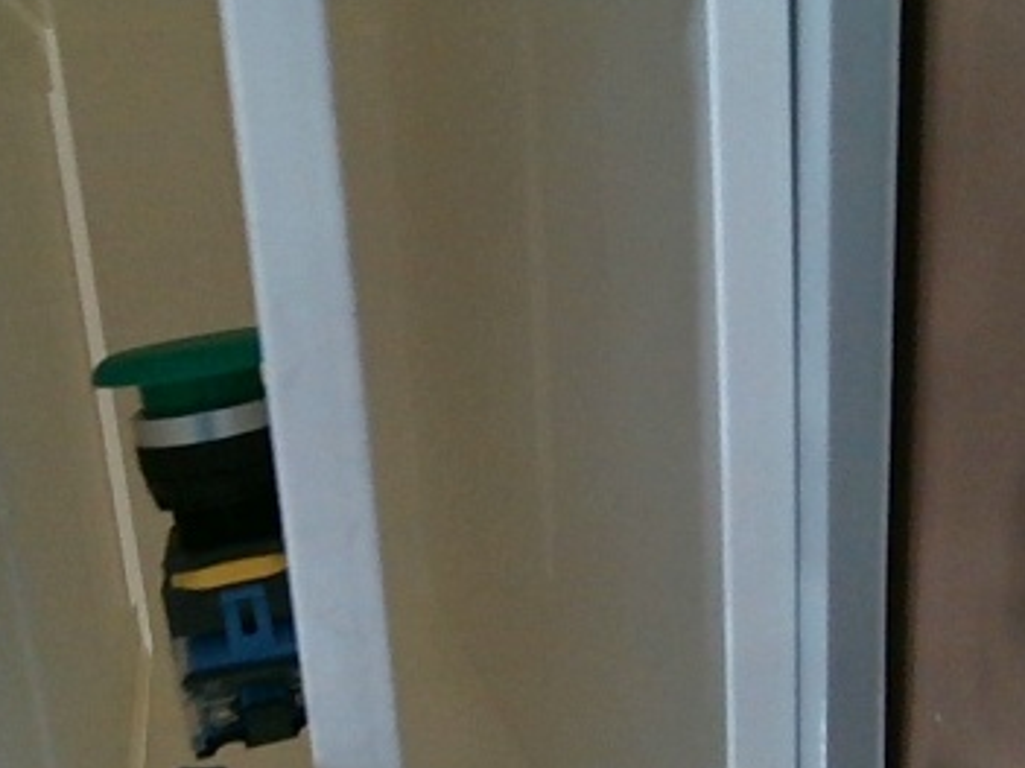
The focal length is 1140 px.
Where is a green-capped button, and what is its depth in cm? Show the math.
Pixel: (214, 369)
Edges: (173, 340), (186, 412)
Size in the image = √((186 − 173)² + (412 − 340)²) = 73 px
Actual size ≈ 1.3 cm
Depth = focal length × actual size / size in the image = 1140 × 1.3 / 73 = 20.3 cm
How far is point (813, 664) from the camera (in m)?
0.183
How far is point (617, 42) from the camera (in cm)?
19.4
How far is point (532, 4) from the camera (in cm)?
23.9
